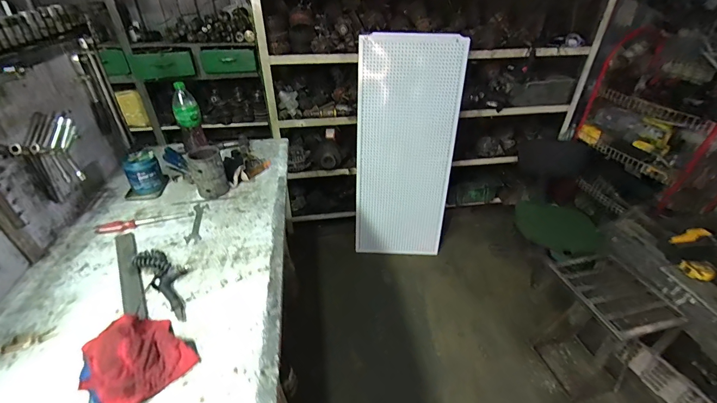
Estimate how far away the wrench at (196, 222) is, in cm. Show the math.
Opposite edges: (197, 204), (189, 242)
Real size across the line of sight ≈ 10.8 cm
Apparent size = √((197 - 189)² + (242 - 204)²) = 39 px
Focal length ≈ 330 px
Depth = focal length · real size / apparent size = 330 · 10.8 / 39 = 91.4 cm
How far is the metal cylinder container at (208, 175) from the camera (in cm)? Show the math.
Opposite edges: (200, 147), (215, 199)
Real size across the line of sight ≈ 16.2 cm
Apparent size = √((215 - 200)² + (199 - 147)²) = 54 px
Depth = focal length · real size / apparent size = 330 · 16.2 / 54 = 99.0 cm
